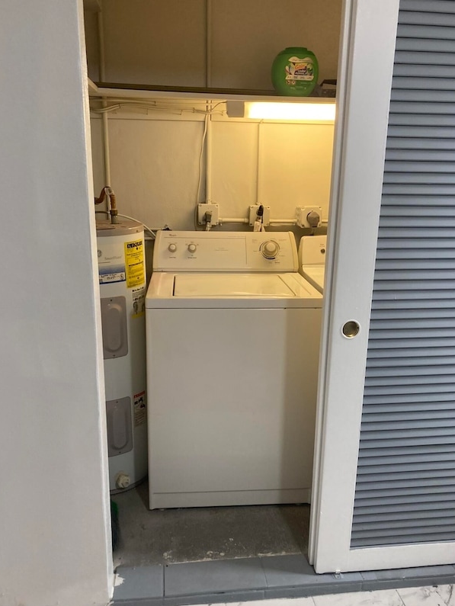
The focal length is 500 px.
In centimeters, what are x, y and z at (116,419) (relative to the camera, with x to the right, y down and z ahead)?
(-46, 48, 210)

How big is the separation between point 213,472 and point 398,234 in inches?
46.6

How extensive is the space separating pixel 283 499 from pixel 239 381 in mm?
570

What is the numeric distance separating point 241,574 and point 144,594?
13.0 inches

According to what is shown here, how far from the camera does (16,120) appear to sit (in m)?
1.27

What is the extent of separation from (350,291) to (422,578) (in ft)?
3.47

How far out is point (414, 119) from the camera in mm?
1439

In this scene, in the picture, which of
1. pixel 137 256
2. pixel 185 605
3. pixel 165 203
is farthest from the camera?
pixel 165 203

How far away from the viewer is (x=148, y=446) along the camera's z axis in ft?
6.86

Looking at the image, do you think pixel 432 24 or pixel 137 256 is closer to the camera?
pixel 432 24

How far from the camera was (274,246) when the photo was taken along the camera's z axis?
234 cm

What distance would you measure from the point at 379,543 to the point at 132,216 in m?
1.75

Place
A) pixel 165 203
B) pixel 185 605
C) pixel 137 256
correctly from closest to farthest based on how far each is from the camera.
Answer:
pixel 185 605
pixel 137 256
pixel 165 203

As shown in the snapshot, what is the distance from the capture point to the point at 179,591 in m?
1.65

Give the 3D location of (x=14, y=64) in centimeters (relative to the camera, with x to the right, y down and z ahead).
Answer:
(-52, -58, 123)

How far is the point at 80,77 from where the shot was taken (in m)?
1.26

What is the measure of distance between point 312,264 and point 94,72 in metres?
1.31

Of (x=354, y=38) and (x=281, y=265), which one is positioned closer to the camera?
(x=354, y=38)

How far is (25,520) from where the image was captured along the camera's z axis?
1.50 metres

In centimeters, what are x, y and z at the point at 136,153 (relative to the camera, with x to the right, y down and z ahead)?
(-43, -70, 239)

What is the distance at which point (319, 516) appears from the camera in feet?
5.54

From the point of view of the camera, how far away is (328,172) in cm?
255
